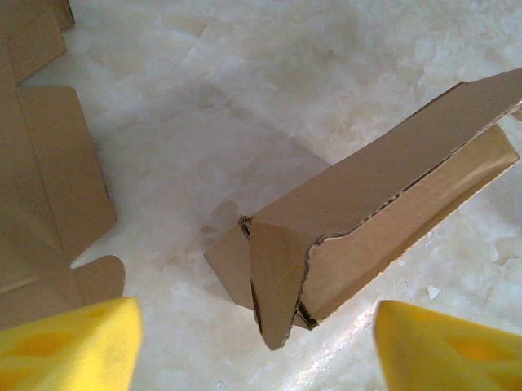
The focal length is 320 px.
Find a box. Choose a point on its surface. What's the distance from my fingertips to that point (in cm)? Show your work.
Where the fingertips would meet: pixel (258, 315), depth ≈ 9.4 cm
Box: pixel (294, 260), depth ≈ 9.6 cm
Ahead = object depth - fingertip depth = 9.6 - 9.4 = 0.2 cm
Right of the fingertips ≈ 1.1 cm
Down from the fingertips ≈ -1.6 cm
Straight-line distance = √(ahead² + right² + down²) = √(0.2² + 1.1² + (-1.6)²) = 2.0 cm
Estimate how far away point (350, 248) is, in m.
0.134
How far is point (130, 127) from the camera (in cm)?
27.6
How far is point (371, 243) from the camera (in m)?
0.137
